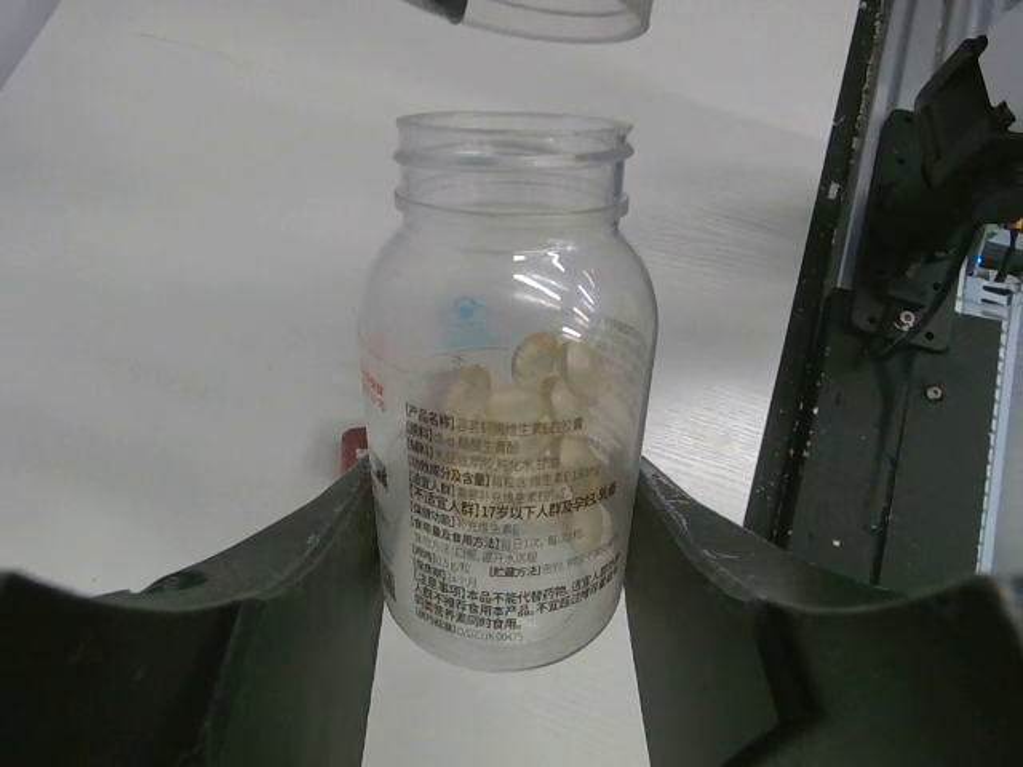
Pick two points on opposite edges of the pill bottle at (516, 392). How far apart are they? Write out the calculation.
Real size ≈ 5.1 cm
Endpoints: (363, 392), (648, 392)
Size in pixels = 648 - 363 = 285 px
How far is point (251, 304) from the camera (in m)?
0.477
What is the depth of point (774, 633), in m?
0.052
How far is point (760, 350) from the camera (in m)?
0.456
